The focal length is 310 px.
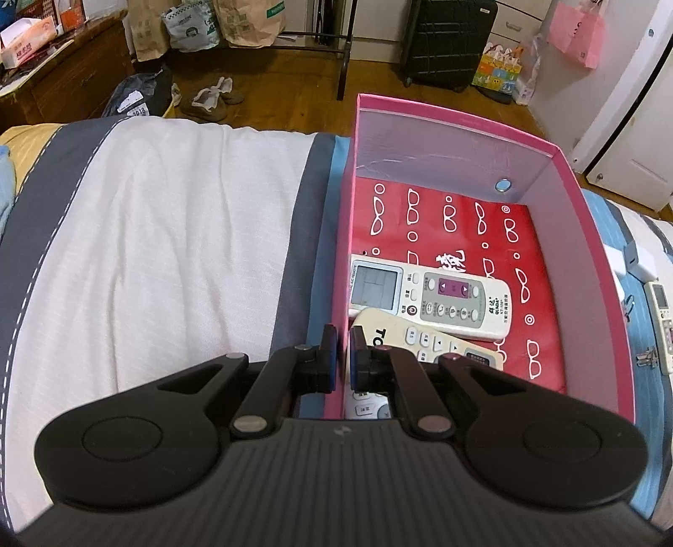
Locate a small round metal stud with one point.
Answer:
(504,185)

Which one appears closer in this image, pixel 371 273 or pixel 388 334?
pixel 388 334

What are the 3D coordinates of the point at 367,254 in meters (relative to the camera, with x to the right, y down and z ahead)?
(0.024, -0.005, 0.272)

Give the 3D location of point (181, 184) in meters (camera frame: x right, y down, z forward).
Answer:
(-0.172, -0.083, 0.307)

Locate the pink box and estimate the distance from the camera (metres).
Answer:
[589, 236], 0.211 metres

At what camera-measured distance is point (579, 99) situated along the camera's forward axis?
0.966 metres

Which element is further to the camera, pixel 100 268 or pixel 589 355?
pixel 100 268

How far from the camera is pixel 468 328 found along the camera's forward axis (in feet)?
0.761

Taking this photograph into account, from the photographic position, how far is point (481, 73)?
50.19 inches

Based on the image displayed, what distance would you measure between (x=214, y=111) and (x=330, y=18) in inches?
34.10

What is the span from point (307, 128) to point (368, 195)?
83.2 centimetres

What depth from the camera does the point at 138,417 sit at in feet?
0.180

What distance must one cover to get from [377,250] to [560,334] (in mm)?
198

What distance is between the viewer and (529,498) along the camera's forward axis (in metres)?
0.033

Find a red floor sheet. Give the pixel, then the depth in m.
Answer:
[463,219], 0.298 m

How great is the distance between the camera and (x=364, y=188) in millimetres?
304

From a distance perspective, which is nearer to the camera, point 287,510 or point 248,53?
point 287,510

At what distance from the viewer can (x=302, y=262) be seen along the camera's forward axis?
27.7cm

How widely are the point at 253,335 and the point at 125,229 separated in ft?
0.587

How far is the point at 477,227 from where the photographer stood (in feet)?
0.968
